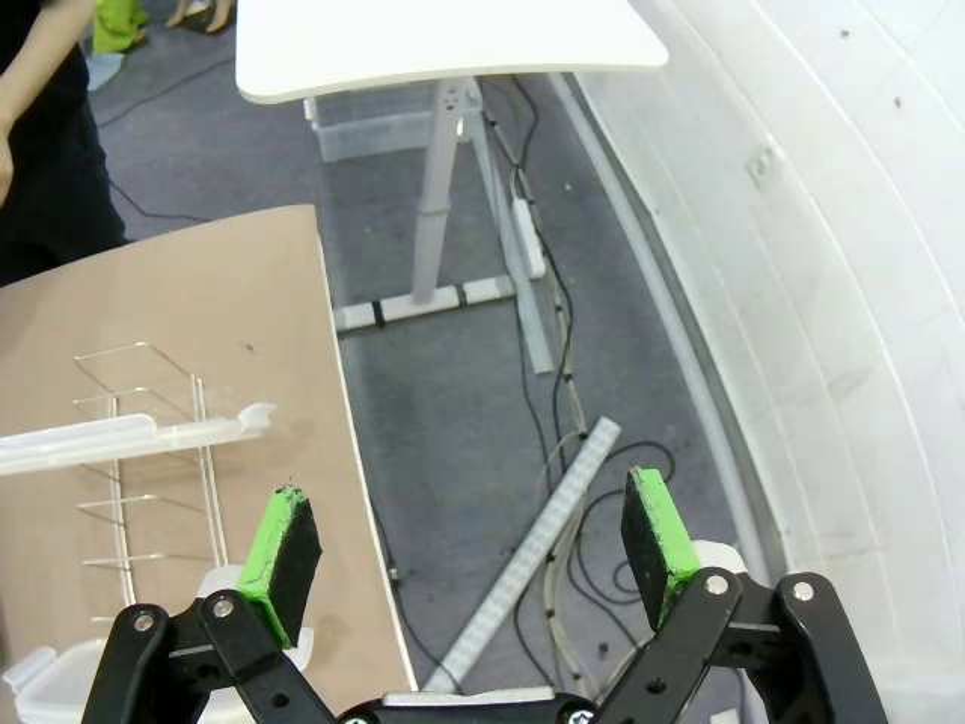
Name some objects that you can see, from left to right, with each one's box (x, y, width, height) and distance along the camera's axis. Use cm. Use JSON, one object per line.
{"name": "clear plastic container", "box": [0, 403, 276, 72], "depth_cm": 24.9}
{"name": "metal wire rack", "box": [74, 341, 154, 265], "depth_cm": 37.2}
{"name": "white table", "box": [237, 0, 431, 371], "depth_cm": 57.0}
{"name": "white power strip", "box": [422, 418, 199, 274], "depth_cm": 128.5}
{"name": "grey metal strip", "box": [464, 113, 91, 261], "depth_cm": 144.6}
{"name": "white power strip", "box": [511, 198, 35, 83], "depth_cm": 150.3}

